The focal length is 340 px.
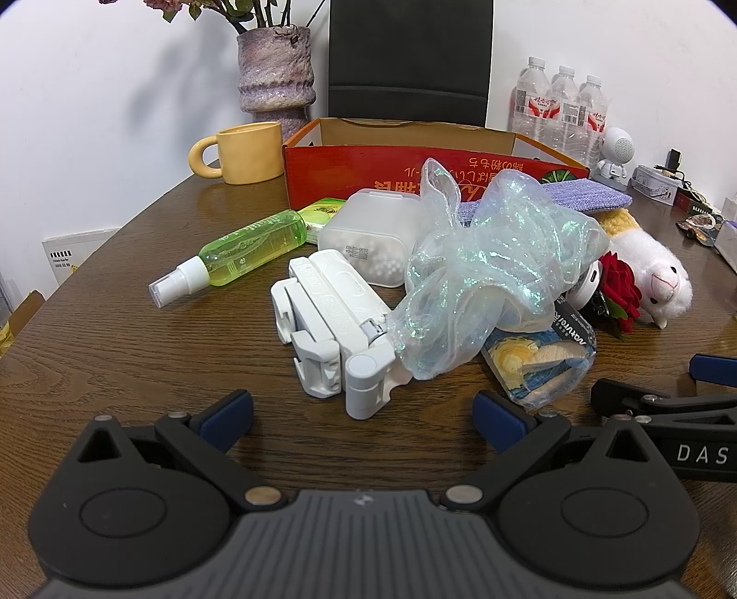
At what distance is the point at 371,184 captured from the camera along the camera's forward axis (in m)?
0.321

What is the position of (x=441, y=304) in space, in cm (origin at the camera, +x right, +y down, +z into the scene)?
(2.8, -0.2, 12.5)

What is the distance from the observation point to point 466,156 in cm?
29.7

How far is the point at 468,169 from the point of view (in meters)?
0.306

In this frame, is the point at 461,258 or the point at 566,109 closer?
the point at 461,258

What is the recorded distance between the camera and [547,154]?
387 millimetres

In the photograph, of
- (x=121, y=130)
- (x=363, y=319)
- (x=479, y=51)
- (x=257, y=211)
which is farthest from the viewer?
(x=121, y=130)

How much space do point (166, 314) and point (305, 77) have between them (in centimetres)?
46.0

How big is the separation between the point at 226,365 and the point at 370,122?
0.444 meters

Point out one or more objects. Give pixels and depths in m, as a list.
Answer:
- counter (115, 350): 0.180 m

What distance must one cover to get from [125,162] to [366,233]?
0.759 metres

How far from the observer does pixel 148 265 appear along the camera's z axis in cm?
26.4

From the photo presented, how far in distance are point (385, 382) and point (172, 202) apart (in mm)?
407

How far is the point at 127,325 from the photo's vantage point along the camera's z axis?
0.200m

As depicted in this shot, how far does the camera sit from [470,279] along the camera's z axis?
0.121 metres

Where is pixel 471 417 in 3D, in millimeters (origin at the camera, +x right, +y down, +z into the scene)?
(50, 50, 152)

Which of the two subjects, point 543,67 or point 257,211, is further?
point 543,67

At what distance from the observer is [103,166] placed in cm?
61.4
